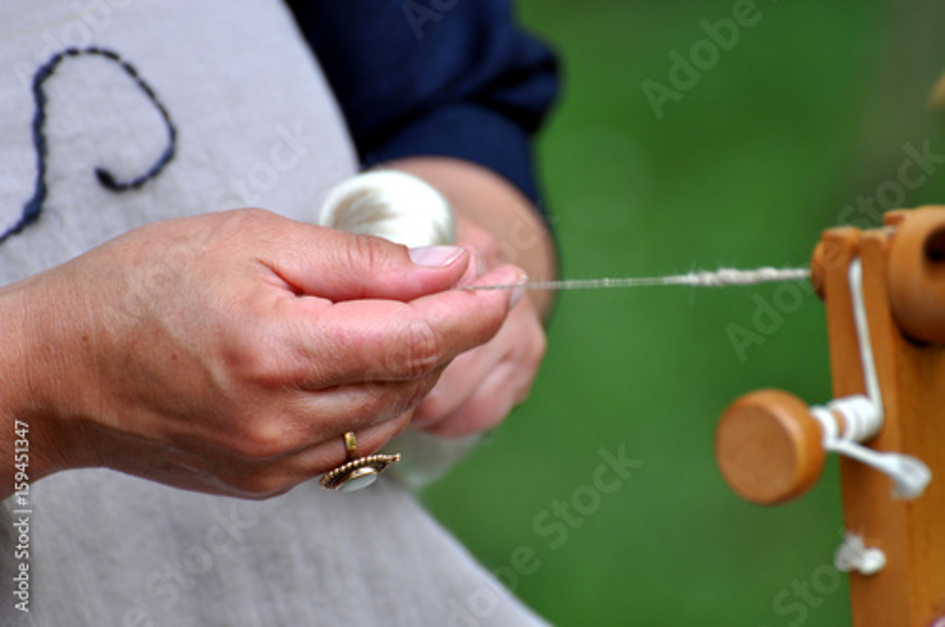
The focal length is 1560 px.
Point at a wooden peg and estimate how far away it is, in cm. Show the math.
Pixel: (770, 446)
Edges: (753, 393), (785, 501)
Apparent size = √((785 − 753)² + (501 − 393)²) = 113 px
Real size ≈ 3.7 cm
Depth = focal length × real size / apparent size = 1560 × 3.7 / 113 = 51.1 cm
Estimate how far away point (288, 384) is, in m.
0.482
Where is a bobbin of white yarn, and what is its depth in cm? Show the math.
Pixel: (407, 227)
Edges: (380, 170), (433, 480)
Apparent size = √((433 − 380)² + (480 − 170)²) = 314 px
Real size ≈ 11.5 cm
Depth = focal length × real size / apparent size = 1560 × 11.5 / 314 = 57.1 cm
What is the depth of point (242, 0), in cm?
62.3
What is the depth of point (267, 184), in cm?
60.2
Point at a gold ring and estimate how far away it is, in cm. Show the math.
Pixel: (356, 469)
Edges: (322, 484), (399, 456)
Apparent size = √((399 − 322)² + (484 − 456)²) = 82 px
Real size ≈ 2.7 cm
Depth = focal length × real size / apparent size = 1560 × 2.7 / 82 = 51.4 cm
